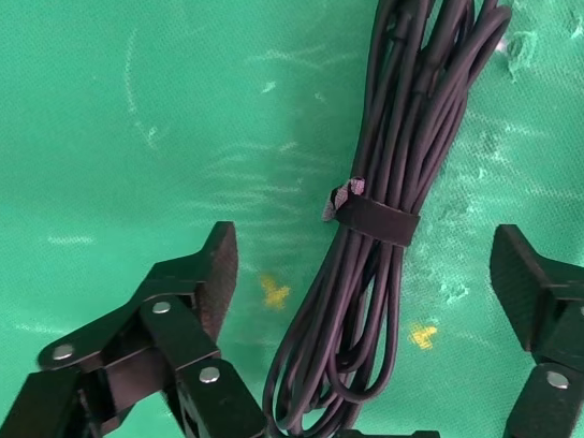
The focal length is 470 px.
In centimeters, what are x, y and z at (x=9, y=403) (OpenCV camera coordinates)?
(-12.4, 8.1, 21.9)

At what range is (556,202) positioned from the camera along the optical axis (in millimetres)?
168

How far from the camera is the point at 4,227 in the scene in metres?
0.198

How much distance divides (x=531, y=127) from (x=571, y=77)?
2.2 cm

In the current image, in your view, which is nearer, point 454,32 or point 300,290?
point 454,32

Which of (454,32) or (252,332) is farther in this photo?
(252,332)

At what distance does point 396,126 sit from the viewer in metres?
0.148

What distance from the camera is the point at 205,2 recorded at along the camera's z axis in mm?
168

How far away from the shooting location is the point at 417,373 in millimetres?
192

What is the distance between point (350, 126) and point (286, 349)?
87 millimetres

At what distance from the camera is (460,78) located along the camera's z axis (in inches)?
5.62

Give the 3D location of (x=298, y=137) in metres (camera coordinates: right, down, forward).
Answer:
(0.003, -0.030, 0.175)

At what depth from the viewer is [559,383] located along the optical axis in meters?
0.083

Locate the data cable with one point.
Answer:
(388,222)

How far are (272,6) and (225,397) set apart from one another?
13.4 centimetres

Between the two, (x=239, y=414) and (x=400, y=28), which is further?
(x=400, y=28)

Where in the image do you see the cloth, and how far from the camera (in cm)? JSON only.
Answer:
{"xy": [275, 293], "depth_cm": 19.1}

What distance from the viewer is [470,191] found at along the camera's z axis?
6.75 inches

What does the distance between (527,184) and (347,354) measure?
9.4 centimetres
